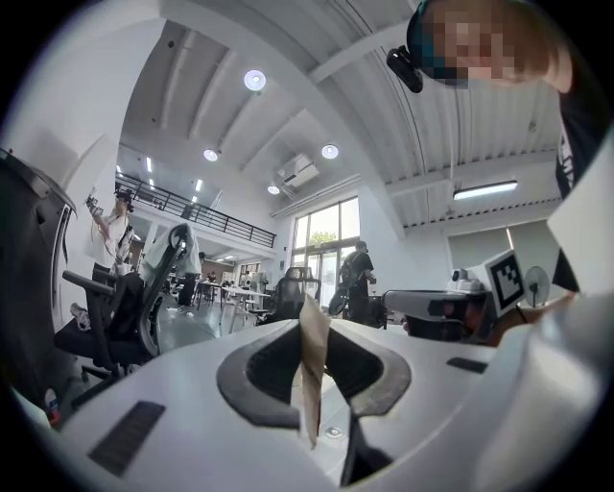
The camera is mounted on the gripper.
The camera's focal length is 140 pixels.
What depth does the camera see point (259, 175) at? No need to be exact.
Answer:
6.0 m.
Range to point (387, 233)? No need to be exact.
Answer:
3.8 m.
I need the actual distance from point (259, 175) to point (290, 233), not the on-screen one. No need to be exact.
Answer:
3.0 m.
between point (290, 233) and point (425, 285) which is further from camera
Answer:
Point (290, 233).
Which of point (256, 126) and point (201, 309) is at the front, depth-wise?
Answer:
Point (201, 309).
